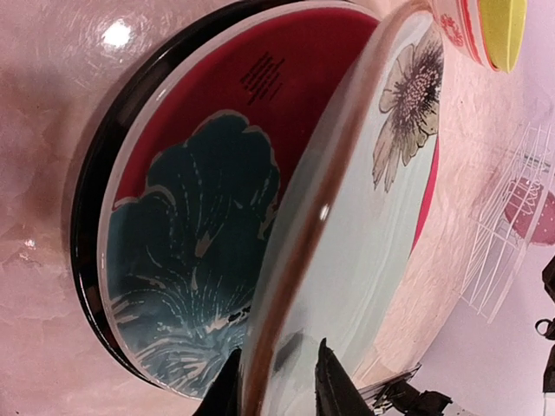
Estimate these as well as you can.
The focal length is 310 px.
* **the point at (381,333) range from camera:** 0.372 m
* **Euclidean the point at (51,72)–the point at (280,169):** 0.096 m
* **the point at (224,387) compared to the point at (496,351), nearer:** the point at (224,387)
* **sensor-to-point at (182,73) distance:** 0.082 m
* **viewer distance to the point at (51,72):** 0.078 m
